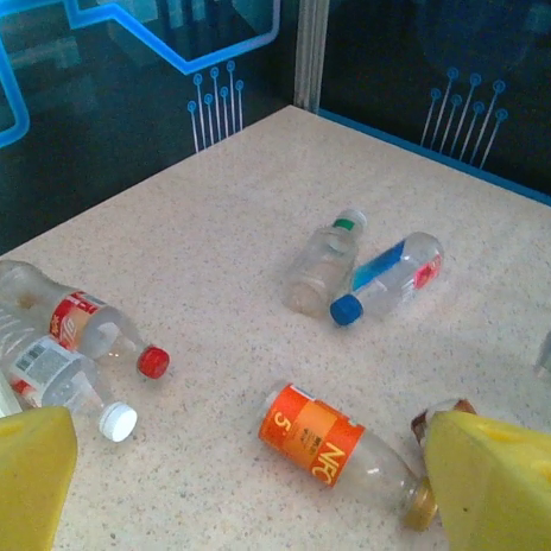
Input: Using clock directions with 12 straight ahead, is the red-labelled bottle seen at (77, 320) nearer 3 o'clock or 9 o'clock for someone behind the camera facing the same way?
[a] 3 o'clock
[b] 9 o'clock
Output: b
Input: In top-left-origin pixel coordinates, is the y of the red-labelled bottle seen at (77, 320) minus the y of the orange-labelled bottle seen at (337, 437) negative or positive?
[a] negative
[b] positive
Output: a
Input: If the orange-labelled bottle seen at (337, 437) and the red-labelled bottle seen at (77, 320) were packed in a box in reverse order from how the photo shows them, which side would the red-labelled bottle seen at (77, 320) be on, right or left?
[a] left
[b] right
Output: b
